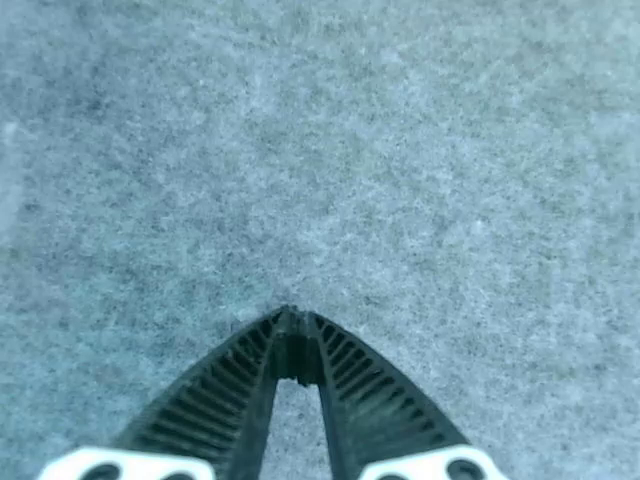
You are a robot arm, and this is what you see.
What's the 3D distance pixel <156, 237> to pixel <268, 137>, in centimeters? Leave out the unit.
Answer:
4.8
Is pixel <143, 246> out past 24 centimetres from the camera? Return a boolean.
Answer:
false
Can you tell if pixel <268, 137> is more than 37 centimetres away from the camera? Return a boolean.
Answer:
false
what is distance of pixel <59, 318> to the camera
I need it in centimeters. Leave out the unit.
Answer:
15.3
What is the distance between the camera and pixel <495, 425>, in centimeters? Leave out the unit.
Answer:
13.6
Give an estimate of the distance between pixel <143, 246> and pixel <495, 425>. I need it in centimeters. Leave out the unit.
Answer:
12.2
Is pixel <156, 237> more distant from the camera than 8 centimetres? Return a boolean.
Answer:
true
